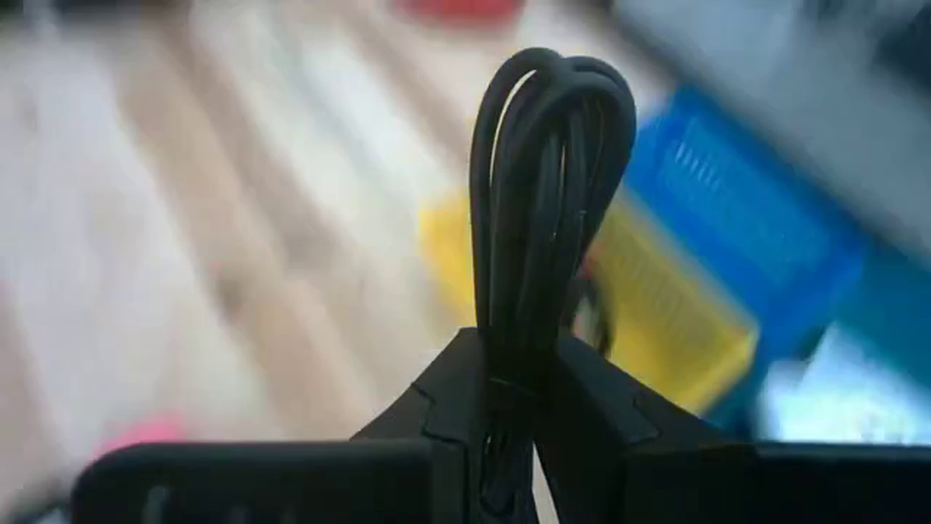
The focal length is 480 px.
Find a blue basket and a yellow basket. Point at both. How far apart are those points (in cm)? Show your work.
Blue basket: pixel (774, 239), depth ≈ 31.8 cm
Yellow basket: pixel (684, 336), depth ≈ 26.1 cm
Offset in the image plane ≈ 10.5 cm
Depth offset = 31.8 - 26.1 = 5.7 cm
Straight-line distance = sqrt(offset in the image plane^2 + depth offset^2) = sqrt(10.5^2 + 5.7^2) = 11.9 cm
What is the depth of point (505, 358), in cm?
9.5
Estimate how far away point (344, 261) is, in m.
0.286
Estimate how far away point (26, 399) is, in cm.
22.4
